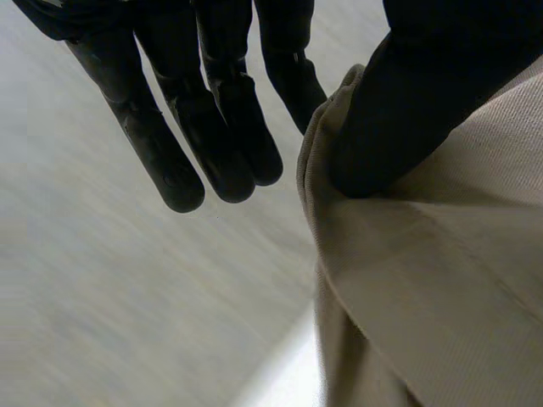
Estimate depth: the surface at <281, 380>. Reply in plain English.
The camera is 46.5 cm from the surface at <281, 380>.
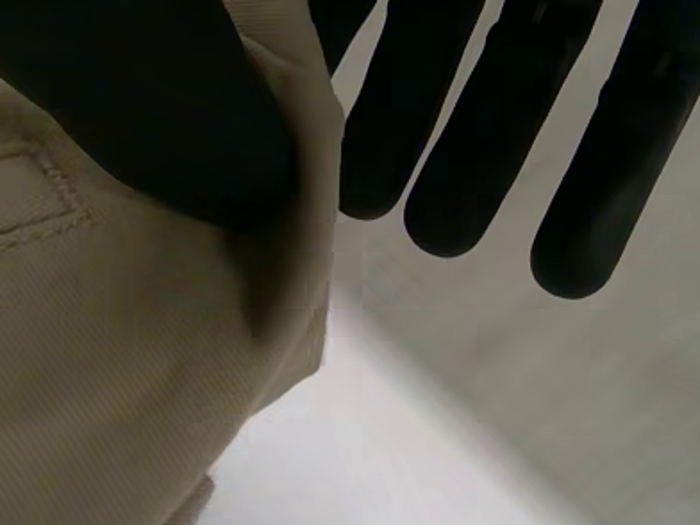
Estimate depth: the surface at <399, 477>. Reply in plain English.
The camera is 48.2 cm from the surface at <399, 477>.
